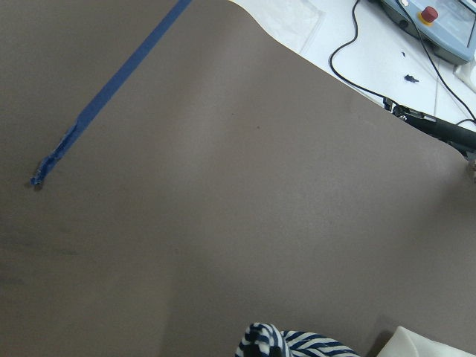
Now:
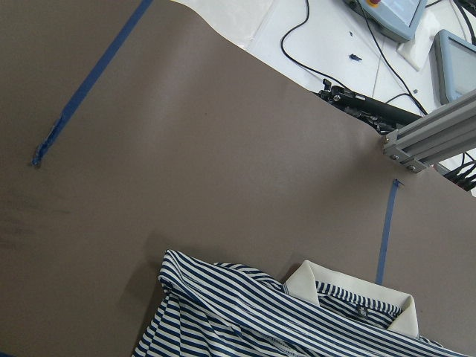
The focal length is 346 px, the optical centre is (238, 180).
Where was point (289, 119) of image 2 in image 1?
[359, 137]
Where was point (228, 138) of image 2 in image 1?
[287, 158]
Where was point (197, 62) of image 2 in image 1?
[247, 66]
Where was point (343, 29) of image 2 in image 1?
[395, 49]
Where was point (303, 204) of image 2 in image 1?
[386, 247]
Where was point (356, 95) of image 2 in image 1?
[425, 116]
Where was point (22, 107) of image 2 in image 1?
[26, 109]
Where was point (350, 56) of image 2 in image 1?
[405, 77]
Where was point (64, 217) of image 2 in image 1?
[69, 260]
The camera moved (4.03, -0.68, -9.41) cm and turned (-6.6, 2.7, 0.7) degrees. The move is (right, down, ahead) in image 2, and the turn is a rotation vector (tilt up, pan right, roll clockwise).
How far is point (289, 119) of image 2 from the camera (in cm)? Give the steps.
Match in image 1: (359, 137)
Lens distortion: small
With the camera's turn undone = (359, 137) rotated by (6.6, -2.7, -0.7) degrees = (343, 95)
Shift in x = 343 - 289 = 54 px
Pixels from centre = 343 - 238 = 105 px
Depth = (focal length * move right - pixels from centre * move ahead) / shift = (346 * 4.03 - 105 * (-9.41)) / 54 = (1394.38 - (-988.05)) / 54 = 2382.43 / 54 = 44.1 cm
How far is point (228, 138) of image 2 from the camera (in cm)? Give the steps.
Match in image 1: (287, 158)
Lens distortion: small
With the camera's turn undone = (287, 158) rotated by (6.6, -2.7, -0.7) degrees = (271, 117)
Shift in x = 271 - 228 = 43 px
Pixels from centre = 271 - 238 = 33 px
Depth = (focal length * move right - pixels from centre * move ahead) / shift = (346 * 4.03 - 33 * (-9.41)) / 43 = (1394.38 - (-310.53)) / 43 = 1704.91 / 43 = 39.6 cm
